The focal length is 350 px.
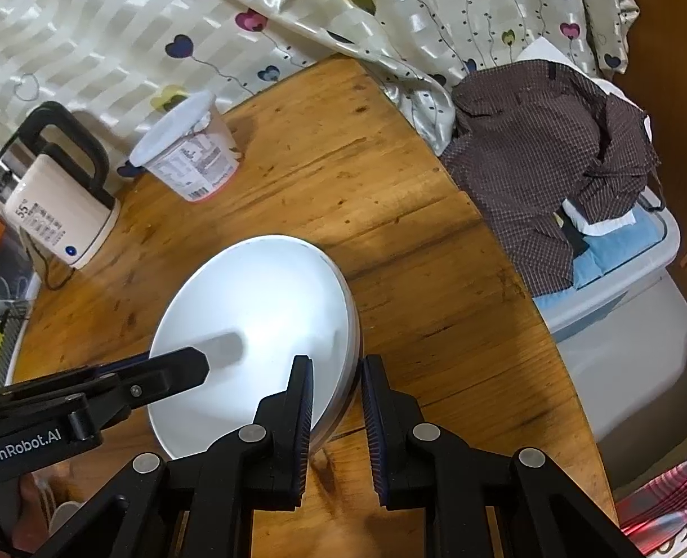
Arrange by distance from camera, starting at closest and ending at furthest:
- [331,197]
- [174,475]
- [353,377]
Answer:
1. [174,475]
2. [353,377]
3. [331,197]

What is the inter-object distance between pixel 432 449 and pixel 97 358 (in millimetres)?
371

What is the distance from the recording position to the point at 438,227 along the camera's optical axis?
214 millimetres

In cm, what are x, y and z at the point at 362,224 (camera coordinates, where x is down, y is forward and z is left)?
(-3.8, 24.2, -1.3)

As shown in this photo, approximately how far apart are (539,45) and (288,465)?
79.3cm

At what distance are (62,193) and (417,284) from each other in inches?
19.90

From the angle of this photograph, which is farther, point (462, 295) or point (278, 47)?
point (278, 47)

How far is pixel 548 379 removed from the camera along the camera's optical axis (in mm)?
142

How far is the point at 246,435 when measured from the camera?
0.247ft

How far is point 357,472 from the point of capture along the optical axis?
15.7 centimetres

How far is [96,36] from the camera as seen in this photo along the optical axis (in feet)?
1.158

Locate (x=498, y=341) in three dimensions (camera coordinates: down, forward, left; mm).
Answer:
(32, 163, -79)

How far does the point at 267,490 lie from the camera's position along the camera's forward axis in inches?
2.49

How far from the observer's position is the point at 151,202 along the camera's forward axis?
1.408ft

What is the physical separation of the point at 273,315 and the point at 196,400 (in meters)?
0.061

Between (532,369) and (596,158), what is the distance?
1.352ft

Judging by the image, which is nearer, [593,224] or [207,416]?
[207,416]

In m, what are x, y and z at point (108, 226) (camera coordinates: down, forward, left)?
(-0.083, 0.453, 0.371)

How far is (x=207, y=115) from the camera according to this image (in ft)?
0.960

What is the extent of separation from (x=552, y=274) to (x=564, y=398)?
381 millimetres

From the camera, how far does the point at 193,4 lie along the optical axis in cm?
37.5

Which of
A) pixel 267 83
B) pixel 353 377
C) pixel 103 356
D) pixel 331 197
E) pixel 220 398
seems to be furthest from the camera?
pixel 267 83

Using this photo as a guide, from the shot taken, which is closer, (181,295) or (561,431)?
(561,431)
